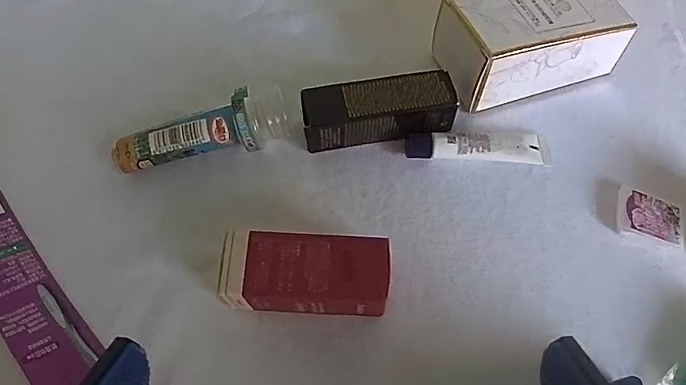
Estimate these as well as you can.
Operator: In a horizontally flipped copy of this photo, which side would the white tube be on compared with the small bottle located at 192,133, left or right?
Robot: left
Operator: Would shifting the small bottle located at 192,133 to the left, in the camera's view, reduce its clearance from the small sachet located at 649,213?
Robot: no
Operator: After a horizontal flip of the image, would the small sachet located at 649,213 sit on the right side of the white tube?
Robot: no
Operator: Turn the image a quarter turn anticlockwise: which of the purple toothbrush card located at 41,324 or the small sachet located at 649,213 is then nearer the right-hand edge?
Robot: the purple toothbrush card
